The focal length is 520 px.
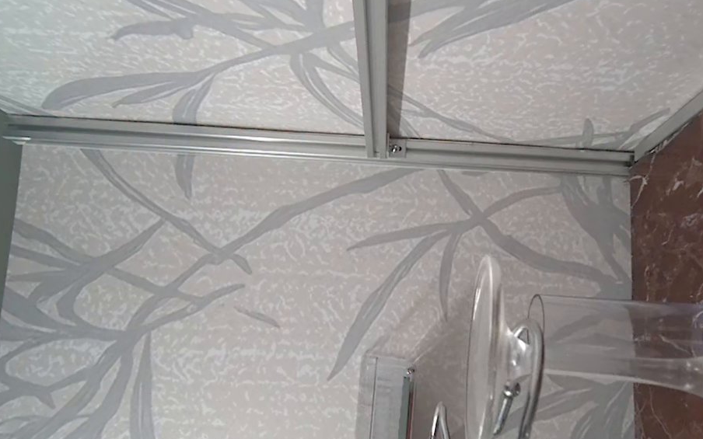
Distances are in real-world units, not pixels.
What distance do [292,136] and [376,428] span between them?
1.435 feet

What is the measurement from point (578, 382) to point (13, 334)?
0.851 meters

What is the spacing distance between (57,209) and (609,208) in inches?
33.91

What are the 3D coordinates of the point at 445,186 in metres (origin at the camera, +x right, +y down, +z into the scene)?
(0.155, -0.045, 0.838)

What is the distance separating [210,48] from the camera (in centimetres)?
65.4

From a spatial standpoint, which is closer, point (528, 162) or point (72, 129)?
point (528, 162)

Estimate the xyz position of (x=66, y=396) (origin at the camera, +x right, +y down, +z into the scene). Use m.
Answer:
(-0.411, 0.249, 0.809)

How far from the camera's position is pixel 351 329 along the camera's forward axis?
80.1 centimetres

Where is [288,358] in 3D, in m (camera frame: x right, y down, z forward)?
(-0.091, 0.201, 0.798)

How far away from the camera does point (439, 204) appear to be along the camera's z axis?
32.79 inches

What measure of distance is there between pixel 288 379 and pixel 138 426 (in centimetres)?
22.5

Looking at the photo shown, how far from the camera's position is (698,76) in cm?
58.9

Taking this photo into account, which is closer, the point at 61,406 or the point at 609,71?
the point at 609,71

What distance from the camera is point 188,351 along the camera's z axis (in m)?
0.811

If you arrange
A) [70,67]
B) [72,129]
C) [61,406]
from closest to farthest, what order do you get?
[70,67], [61,406], [72,129]

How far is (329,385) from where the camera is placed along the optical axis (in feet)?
2.575

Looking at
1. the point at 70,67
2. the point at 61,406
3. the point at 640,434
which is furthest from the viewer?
the point at 61,406

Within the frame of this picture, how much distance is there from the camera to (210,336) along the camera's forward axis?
81.4 cm

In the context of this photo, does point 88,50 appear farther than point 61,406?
No

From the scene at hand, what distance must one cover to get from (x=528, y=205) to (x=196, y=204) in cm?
52.2

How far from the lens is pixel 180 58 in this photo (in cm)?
68.0

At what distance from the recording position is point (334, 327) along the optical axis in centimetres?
80.4

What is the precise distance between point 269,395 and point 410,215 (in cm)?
33.6
